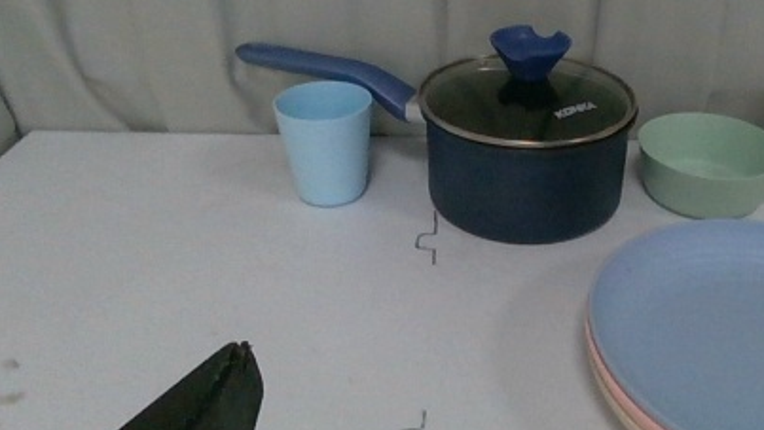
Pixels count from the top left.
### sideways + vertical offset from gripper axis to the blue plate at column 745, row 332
Right: 6.2in, then down: 9.6in

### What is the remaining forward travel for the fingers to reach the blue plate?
~11.4in

